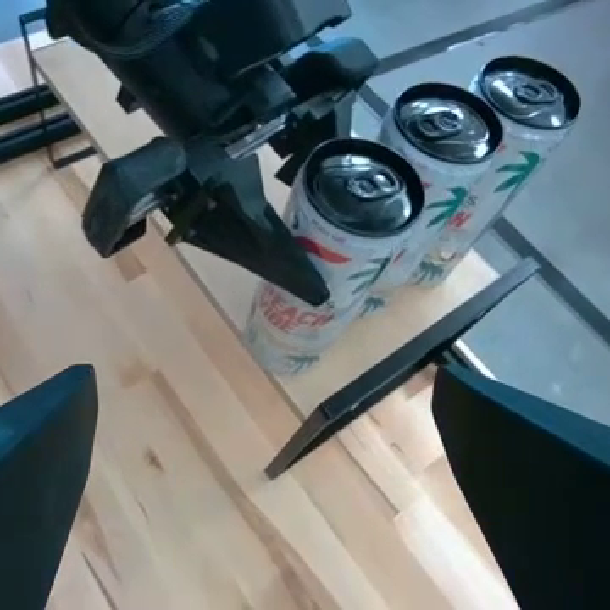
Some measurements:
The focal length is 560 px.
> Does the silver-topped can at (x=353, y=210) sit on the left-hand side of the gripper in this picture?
No.
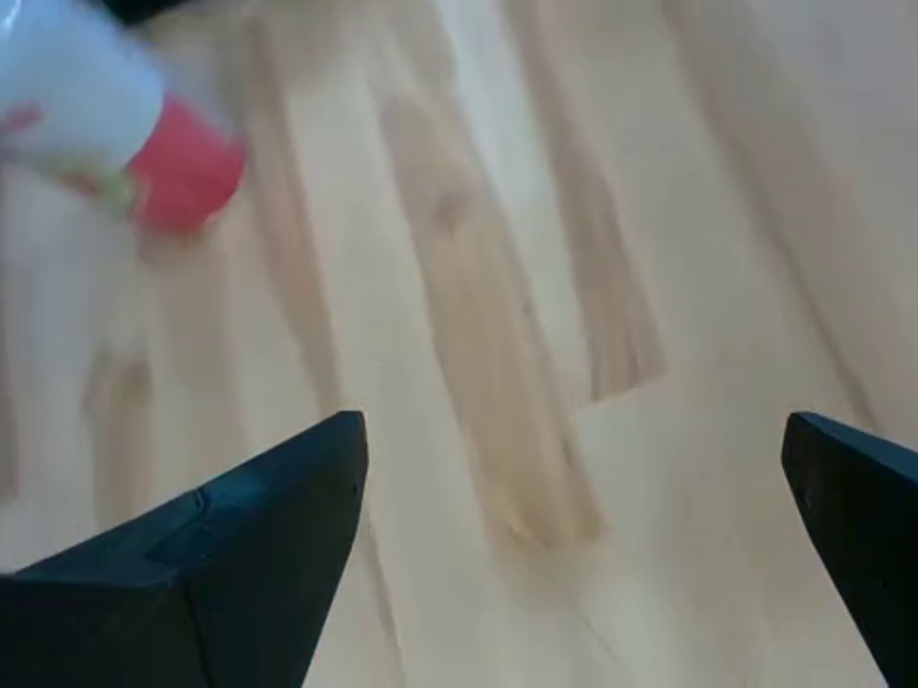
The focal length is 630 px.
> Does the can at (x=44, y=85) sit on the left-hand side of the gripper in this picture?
Yes.
